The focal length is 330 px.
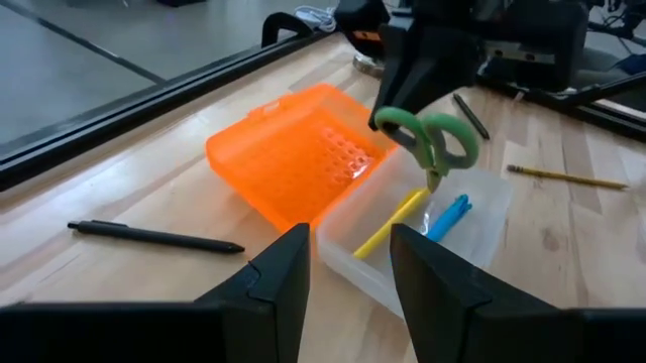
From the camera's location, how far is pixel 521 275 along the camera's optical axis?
319 mm

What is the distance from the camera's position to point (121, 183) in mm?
317

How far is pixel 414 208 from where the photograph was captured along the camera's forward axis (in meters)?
0.353

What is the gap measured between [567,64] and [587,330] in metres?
0.218

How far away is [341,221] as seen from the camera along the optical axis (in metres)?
0.323

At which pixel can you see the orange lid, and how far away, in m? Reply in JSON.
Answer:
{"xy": [288, 162], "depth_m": 0.374}

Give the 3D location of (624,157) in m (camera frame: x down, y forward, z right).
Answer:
(-0.045, 0.542, 0.501)

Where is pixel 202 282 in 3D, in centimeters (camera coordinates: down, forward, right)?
(7.8, 25.7, -9.7)

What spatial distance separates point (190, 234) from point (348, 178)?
177 mm

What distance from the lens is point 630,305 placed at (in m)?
0.316

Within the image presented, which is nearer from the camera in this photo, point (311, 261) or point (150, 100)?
point (311, 261)

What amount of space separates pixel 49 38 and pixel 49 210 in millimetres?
2930

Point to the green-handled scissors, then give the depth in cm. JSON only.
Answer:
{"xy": [434, 142], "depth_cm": 23.1}

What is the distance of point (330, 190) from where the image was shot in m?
0.357

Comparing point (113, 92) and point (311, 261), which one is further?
point (113, 92)

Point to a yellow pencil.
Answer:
(397, 217)

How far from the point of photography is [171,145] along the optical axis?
0.369m

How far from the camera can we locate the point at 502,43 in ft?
0.700

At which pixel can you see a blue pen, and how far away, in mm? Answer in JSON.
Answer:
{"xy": [444, 216], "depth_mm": 347}

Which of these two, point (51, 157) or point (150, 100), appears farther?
point (150, 100)

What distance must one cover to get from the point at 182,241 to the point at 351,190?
0.568ft
